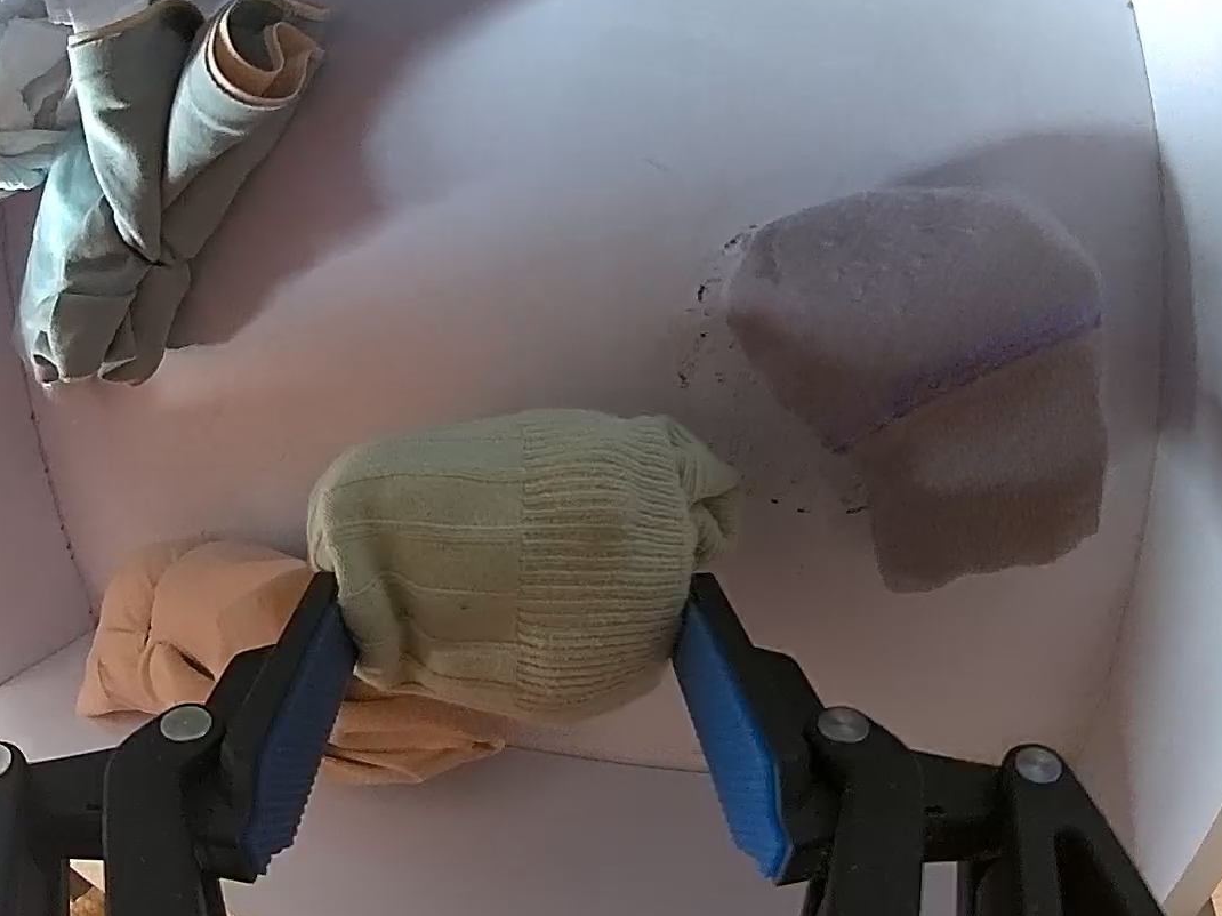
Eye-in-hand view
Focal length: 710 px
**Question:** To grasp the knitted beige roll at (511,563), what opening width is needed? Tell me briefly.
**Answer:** Just about 2.5 in.

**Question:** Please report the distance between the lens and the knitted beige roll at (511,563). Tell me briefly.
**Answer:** Roughly 4.2 in.

